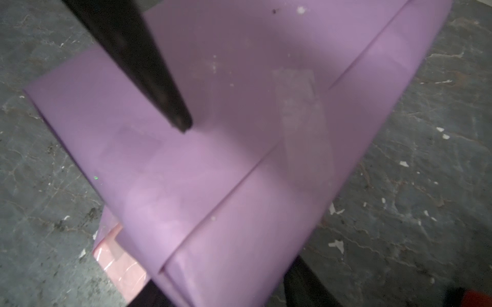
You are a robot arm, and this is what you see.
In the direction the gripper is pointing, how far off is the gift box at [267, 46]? 1.5 inches
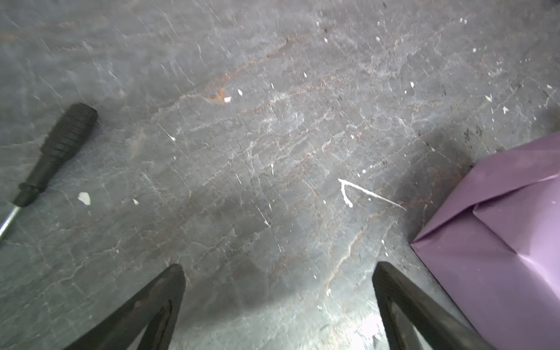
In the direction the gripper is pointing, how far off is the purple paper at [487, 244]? 1.4 inches
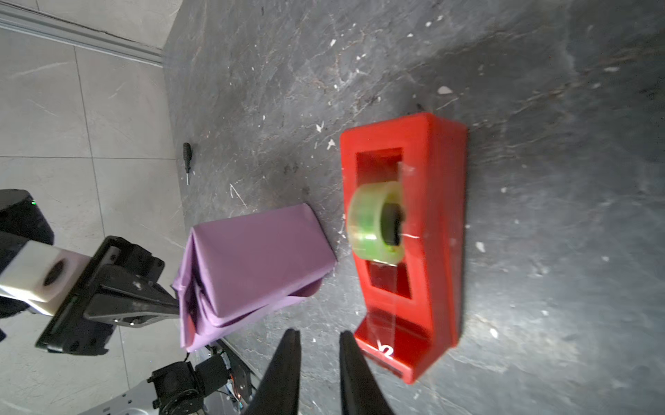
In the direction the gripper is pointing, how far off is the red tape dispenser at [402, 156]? 2.4 inches
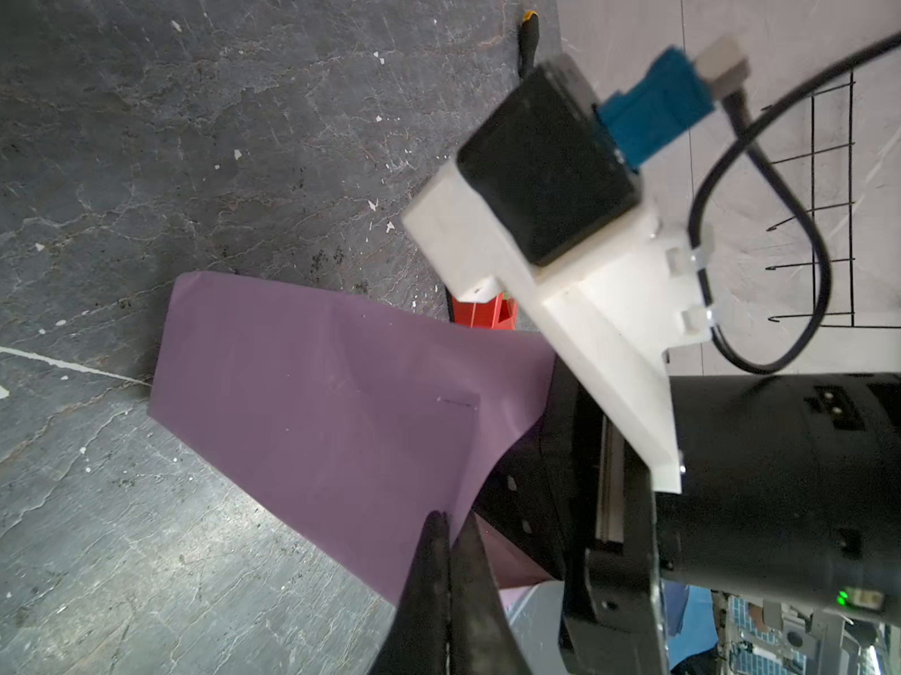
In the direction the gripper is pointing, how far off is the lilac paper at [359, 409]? 1.4 inches
